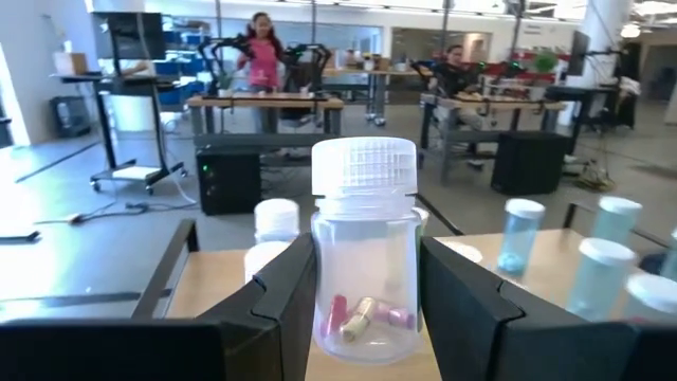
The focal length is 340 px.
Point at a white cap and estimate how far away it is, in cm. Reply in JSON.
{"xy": [363, 165], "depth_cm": 9.7}
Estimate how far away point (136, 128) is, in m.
4.373
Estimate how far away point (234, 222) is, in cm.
260.4
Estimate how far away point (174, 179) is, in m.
3.354
